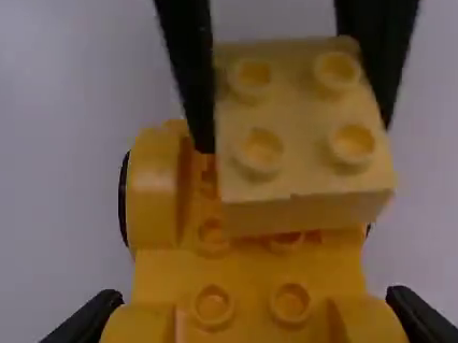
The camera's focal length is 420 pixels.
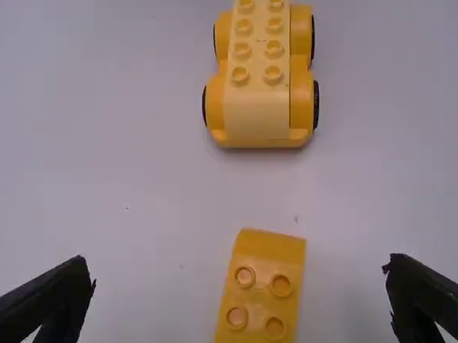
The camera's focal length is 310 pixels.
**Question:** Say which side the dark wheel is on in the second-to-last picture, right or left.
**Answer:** left

